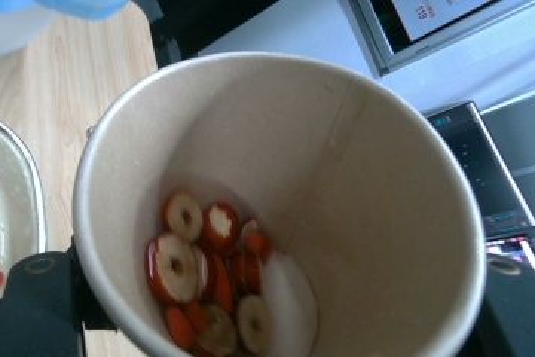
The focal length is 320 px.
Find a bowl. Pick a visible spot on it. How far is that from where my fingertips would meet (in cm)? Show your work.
Where the fingertips would meet: pixel (246, 197), depth ≈ 11.2 cm
Bowl: pixel (266, 130), depth ≈ 11.2 cm
Ahead = object depth - fingertip depth = 11.2 - 11.2 = 0.0 cm
Right of the fingertips ≈ 0.7 cm
Down from the fingertips ≈ -2.3 cm
Total distance = √(ahead² + right² + down²) = √(0.0² + 0.7² + (-2.3)²) = 2.4 cm
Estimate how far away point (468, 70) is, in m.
1.242
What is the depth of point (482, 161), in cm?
148.6
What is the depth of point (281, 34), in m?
1.547
